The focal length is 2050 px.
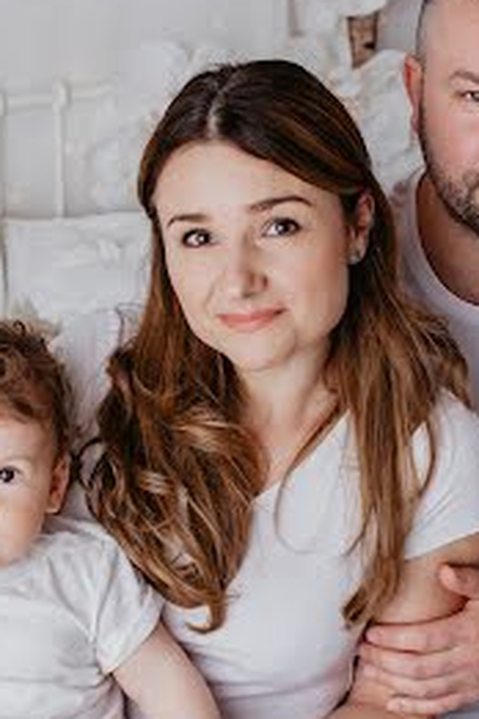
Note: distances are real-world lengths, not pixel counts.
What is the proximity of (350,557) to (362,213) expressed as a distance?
0.29 metres

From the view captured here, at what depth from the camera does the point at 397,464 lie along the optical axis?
5.55ft

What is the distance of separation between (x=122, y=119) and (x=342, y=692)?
1.26 m

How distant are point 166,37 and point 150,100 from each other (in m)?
0.12

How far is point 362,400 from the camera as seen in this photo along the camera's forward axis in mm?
1710

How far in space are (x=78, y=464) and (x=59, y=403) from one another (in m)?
0.08

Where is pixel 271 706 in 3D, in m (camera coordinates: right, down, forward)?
(0.03, 0.29, 1.73)

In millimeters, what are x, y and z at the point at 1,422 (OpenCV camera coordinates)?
(-187, 50, 1614)

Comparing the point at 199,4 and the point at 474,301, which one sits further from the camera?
the point at 199,4

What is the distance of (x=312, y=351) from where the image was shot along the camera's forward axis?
5.69ft

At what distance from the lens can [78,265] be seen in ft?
8.77

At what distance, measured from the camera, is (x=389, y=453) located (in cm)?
169

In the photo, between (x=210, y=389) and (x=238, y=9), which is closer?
(x=210, y=389)

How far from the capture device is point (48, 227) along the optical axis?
2.74 meters

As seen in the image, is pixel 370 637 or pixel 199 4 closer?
pixel 370 637

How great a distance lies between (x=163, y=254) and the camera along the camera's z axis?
5.75ft

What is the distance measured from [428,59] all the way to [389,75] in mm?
1115

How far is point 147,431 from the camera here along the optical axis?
1.72m

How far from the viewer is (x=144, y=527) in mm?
1685

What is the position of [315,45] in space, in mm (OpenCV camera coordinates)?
(112, -464, 3032)

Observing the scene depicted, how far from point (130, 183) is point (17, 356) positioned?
121 cm
